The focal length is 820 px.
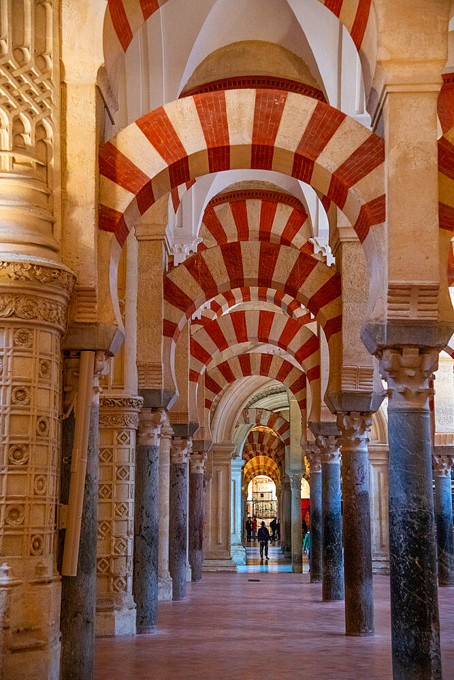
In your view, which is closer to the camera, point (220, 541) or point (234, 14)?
point (234, 14)

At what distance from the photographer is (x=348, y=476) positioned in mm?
8688

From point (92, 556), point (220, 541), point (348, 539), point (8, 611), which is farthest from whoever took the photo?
point (220, 541)

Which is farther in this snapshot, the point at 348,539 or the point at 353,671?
the point at 348,539

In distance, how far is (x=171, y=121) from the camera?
6188 mm

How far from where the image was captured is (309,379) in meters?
12.7

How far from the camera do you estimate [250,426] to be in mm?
26203

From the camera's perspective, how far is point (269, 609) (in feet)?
34.9

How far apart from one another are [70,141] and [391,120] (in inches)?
89.0

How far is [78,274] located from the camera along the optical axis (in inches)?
223

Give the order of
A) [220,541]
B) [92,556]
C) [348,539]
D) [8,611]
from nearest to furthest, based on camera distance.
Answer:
[8,611] < [92,556] < [348,539] < [220,541]

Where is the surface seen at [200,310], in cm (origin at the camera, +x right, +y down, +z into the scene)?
(-47, -53, 1470)

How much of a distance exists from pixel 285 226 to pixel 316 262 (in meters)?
3.67

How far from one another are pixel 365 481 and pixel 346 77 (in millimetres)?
4434

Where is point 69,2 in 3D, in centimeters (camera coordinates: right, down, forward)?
(-112, -240, 586)

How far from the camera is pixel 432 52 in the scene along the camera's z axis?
5.77 meters

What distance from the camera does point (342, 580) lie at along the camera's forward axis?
1134 centimetres

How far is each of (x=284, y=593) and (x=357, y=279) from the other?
20.1 ft

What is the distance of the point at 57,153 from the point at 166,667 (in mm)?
4008

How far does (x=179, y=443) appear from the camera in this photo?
11859mm

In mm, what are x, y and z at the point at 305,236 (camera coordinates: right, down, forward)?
(1297, -1705, 13547)

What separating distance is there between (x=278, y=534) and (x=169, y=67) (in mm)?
31380

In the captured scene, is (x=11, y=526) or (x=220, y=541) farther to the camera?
(x=220, y=541)
